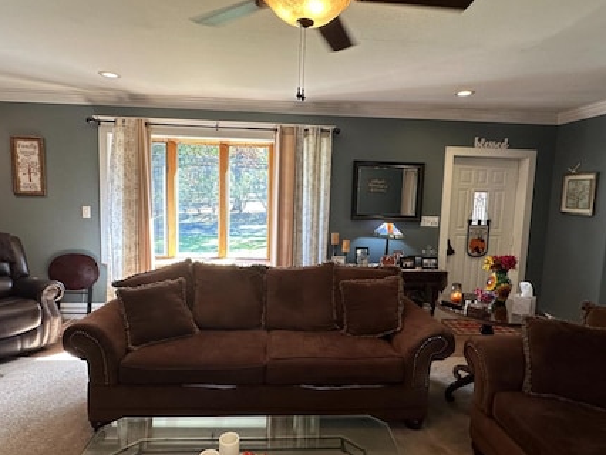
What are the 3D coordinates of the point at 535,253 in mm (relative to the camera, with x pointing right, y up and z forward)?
(2899, -332, 4808)

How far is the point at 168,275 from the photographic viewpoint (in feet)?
9.44

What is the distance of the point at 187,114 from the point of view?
4.44 meters

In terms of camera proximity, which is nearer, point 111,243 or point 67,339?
point 67,339

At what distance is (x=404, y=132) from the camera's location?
462 cm

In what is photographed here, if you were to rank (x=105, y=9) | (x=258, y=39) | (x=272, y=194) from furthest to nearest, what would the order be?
(x=272, y=194), (x=258, y=39), (x=105, y=9)

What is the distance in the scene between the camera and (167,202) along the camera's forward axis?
183 inches

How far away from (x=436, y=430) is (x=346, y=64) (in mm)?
2673

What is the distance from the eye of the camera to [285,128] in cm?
441

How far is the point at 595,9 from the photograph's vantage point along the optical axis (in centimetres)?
201

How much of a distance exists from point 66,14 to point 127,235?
251cm

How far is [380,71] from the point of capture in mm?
3215

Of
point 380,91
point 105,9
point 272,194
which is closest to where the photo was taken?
point 105,9

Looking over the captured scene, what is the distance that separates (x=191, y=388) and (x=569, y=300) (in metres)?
4.22

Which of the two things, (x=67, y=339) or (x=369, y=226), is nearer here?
(x=67, y=339)

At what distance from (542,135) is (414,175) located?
163 cm

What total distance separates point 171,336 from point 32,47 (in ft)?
7.62

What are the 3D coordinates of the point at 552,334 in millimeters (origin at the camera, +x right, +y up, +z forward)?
(1296, -559, 1996)

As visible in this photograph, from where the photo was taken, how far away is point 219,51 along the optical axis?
2851 mm

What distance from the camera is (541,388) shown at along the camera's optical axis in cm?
193

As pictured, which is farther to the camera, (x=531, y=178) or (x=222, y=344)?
(x=531, y=178)

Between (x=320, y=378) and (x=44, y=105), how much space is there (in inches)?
165

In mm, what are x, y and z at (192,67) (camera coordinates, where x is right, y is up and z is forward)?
(-914, 1327, 3244)
